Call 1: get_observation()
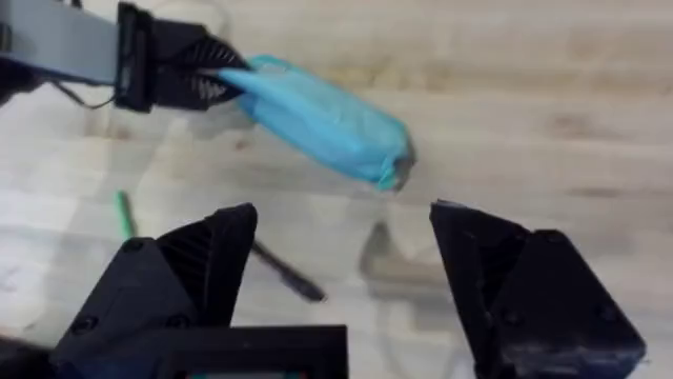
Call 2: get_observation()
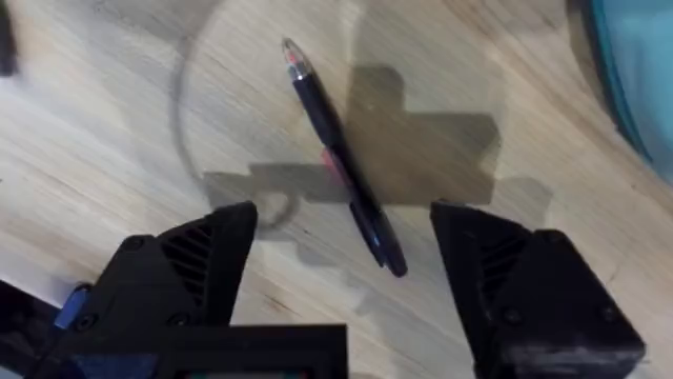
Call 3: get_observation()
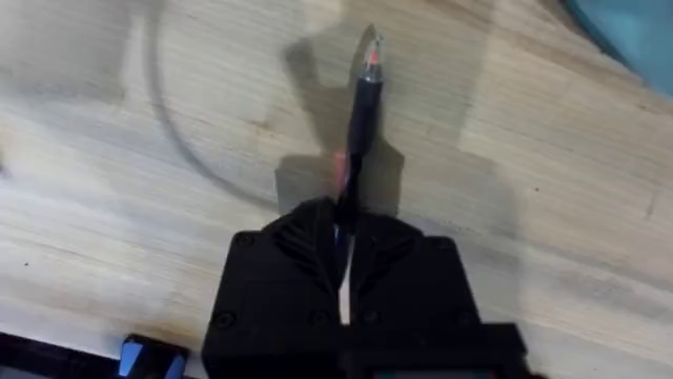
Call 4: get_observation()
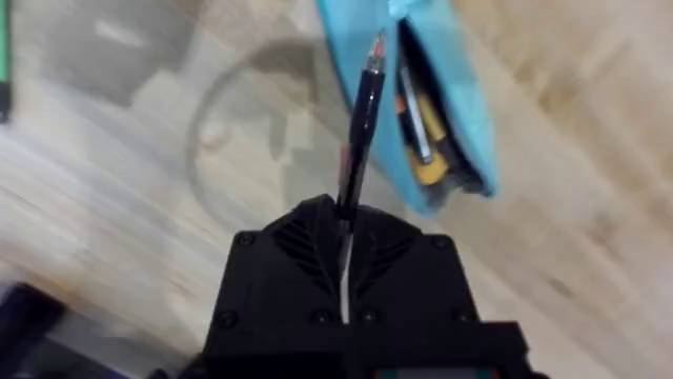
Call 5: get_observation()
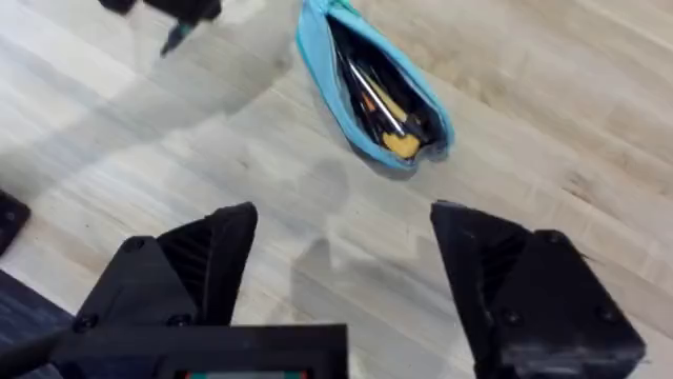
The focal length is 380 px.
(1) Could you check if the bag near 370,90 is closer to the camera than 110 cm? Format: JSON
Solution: {"value": true}
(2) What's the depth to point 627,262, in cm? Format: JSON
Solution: {"value_cm": 43.8}
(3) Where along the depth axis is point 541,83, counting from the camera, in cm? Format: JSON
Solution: {"value_cm": 46.8}
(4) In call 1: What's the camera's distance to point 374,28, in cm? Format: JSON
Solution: {"value_cm": 47.6}
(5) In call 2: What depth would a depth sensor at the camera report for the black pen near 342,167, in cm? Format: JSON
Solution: {"value_cm": 19.7}
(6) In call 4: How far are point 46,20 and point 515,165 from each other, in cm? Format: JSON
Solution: {"value_cm": 39.6}
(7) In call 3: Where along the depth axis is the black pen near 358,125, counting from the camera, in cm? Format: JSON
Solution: {"value_cm": 17.5}
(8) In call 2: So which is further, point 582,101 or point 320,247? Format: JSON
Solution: {"value": "point 320,247"}
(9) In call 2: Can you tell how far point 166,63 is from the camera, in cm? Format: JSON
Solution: {"value_cm": 18.4}
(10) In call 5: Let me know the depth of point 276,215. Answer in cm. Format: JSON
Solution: {"value_cm": 44.2}
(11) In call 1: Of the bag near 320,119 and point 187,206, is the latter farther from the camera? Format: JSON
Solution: {"value": true}
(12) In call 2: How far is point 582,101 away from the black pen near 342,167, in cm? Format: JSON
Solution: {"value_cm": 11.6}
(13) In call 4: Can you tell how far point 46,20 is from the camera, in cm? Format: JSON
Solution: {"value_cm": 27.5}
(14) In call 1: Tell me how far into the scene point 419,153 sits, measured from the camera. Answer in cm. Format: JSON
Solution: {"value_cm": 44.0}
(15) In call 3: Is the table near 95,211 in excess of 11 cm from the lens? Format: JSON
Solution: {"value": true}
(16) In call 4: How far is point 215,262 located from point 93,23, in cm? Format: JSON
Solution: {"value_cm": 21.3}
